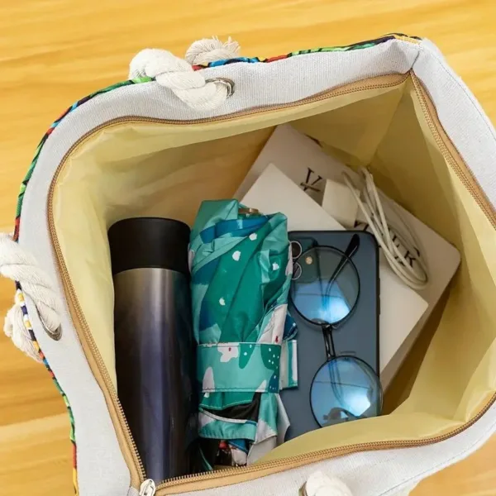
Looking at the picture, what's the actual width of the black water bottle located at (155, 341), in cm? 5.9 cm wide.
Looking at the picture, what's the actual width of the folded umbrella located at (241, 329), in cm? 7.9 cm wide.
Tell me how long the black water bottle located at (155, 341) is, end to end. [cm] Best guess, 20.2 cm.
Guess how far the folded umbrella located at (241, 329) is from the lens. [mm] The camera is 748 mm from the folded umbrella located at (241, 329).
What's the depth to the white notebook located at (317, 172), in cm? It's about 85.4 cm away.
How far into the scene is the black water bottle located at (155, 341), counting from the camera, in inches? It's 28.6 in away.
